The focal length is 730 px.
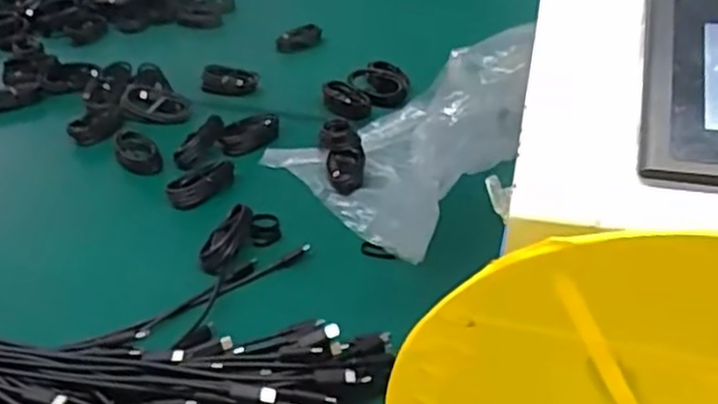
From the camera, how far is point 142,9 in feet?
3.65

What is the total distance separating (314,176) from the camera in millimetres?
726

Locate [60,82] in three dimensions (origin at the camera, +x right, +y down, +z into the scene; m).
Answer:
(-0.368, -0.147, 0.899)

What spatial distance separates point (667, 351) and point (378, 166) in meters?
0.51

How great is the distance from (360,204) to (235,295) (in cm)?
15.9

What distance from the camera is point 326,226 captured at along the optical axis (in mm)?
659

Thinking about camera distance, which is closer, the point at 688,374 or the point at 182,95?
the point at 688,374

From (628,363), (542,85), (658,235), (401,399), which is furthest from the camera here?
(542,85)

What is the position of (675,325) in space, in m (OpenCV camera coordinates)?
(0.098, 0.038, 0.229)

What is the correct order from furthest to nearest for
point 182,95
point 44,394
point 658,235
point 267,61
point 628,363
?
point 267,61 > point 182,95 > point 44,394 > point 628,363 > point 658,235

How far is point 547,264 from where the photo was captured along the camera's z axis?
22.9 centimetres

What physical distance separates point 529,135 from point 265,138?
538 millimetres

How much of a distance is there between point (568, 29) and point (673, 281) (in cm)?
14.0

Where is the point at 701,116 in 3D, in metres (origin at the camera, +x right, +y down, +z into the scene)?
(0.130, -0.032, 0.283)

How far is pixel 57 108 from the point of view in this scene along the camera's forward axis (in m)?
0.87

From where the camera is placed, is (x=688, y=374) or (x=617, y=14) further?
(x=617, y=14)

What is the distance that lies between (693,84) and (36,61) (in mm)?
846

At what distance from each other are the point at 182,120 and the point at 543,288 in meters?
0.67

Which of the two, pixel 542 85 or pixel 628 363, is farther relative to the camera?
pixel 542 85

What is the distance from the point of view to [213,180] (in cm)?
70.9

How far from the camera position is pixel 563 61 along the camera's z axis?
313 mm

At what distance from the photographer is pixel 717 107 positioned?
11.15 inches

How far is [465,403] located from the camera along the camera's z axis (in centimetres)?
27.1
